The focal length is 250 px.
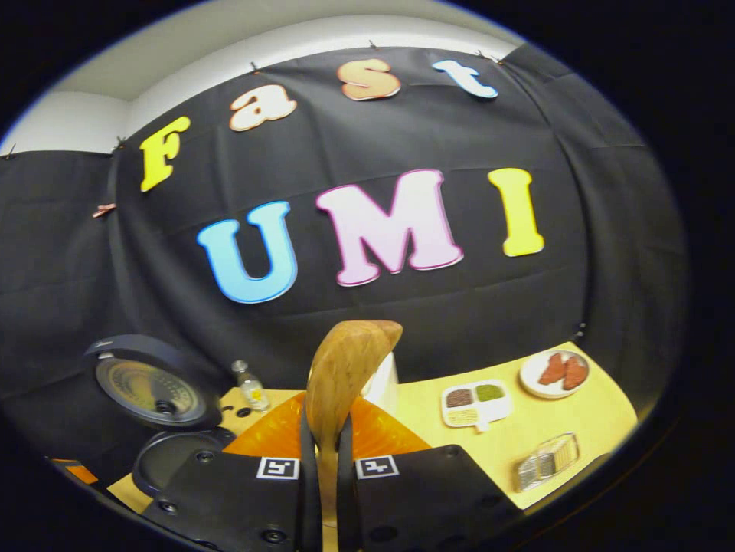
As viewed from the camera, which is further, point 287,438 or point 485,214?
point 485,214

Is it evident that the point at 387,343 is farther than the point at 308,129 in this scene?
No

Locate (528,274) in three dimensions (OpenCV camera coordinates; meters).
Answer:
(0.548, -0.011, 0.699)

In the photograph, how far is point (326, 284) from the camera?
68.6 centimetres

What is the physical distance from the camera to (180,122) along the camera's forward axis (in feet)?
1.768

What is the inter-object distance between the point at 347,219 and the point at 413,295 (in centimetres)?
30.3

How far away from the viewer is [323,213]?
659mm

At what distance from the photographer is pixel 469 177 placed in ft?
2.174

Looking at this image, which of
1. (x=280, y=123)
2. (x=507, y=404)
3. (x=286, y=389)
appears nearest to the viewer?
(x=507, y=404)

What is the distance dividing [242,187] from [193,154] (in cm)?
26.6

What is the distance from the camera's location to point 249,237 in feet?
2.139

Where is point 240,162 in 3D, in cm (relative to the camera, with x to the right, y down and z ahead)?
(-37.7, -40.7, 61.6)

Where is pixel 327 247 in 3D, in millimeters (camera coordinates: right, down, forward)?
(-110, -91, 672)

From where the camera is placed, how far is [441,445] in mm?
371

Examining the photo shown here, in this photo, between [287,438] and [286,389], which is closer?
[287,438]

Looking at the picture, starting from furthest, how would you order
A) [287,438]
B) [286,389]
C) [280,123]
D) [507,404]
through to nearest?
1. [286,389]
2. [280,123]
3. [507,404]
4. [287,438]

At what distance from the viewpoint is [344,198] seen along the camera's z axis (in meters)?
0.649

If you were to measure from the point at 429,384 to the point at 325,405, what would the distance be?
0.620 m

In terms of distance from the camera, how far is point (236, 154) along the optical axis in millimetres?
608

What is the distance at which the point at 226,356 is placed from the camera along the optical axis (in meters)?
0.694

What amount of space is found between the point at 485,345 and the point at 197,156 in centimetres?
119.2

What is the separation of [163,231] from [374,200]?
0.732 metres

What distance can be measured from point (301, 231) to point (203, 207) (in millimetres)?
357
